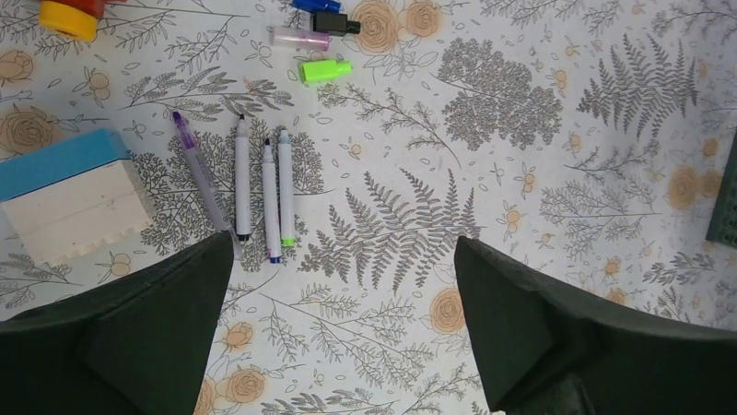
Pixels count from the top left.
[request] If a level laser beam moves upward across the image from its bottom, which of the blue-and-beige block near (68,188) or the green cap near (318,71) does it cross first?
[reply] The blue-and-beige block.
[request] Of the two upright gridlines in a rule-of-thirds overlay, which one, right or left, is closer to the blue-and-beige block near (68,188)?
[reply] Left.
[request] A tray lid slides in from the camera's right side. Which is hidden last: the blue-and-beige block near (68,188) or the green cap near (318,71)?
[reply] The blue-and-beige block.
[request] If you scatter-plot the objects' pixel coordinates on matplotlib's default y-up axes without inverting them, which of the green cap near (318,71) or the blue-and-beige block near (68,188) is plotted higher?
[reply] The blue-and-beige block.
